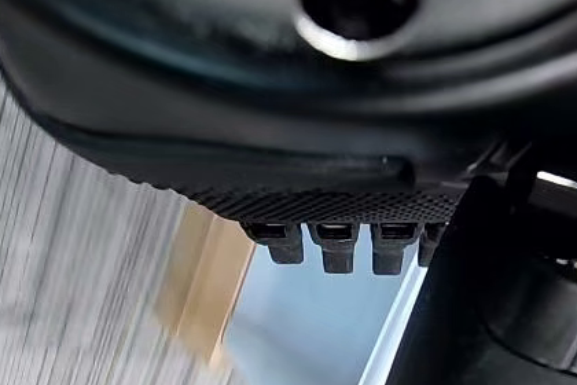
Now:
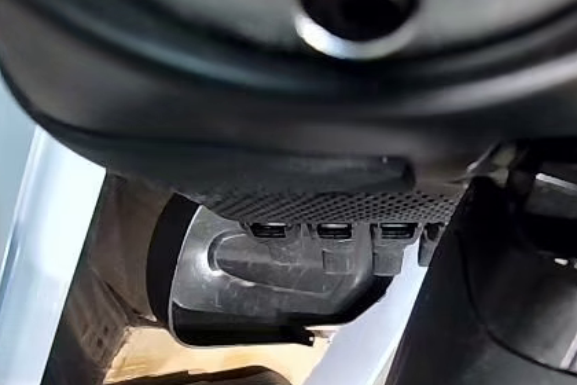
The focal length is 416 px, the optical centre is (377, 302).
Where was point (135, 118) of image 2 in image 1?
on the gripper
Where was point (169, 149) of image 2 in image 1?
on the gripper
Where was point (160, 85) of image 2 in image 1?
on the gripper
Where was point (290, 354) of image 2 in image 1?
hidden
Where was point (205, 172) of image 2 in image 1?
on the gripper
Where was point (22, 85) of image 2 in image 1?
on the gripper
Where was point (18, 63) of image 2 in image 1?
on the gripper
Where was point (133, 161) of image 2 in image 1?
on the gripper
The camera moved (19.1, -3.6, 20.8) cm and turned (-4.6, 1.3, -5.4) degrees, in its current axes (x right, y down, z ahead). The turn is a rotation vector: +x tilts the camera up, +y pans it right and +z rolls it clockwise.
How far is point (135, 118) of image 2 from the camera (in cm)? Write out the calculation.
Match in image 1: it moves with the camera, so can't triangulate
Depth ~ 5.1 cm
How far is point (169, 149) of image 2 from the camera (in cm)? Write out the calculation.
Match in image 1: it moves with the camera, so can't triangulate
Depth ~ 5.5 cm
